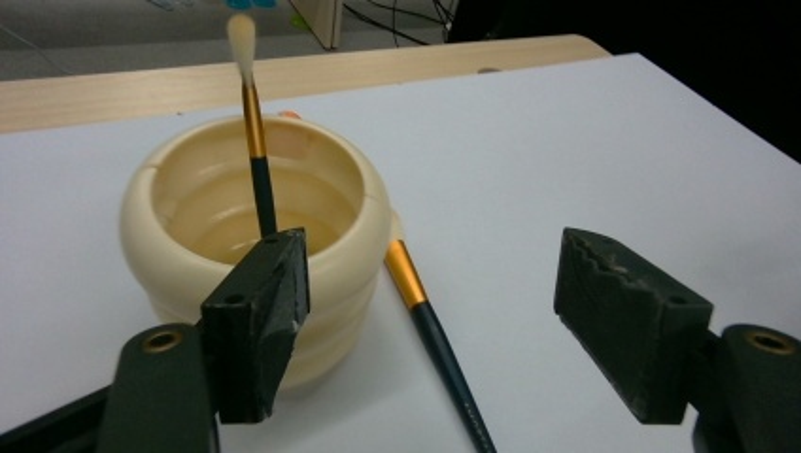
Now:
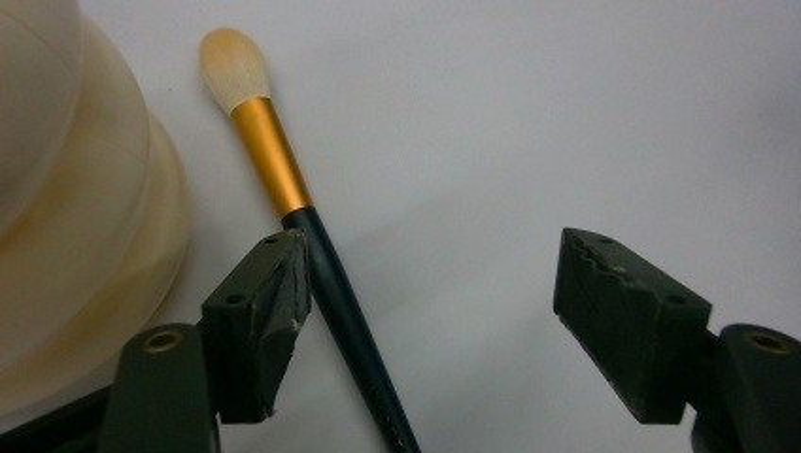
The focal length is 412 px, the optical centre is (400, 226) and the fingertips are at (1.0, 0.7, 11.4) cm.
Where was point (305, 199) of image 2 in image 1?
[423, 294]
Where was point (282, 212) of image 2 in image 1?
[408, 305]
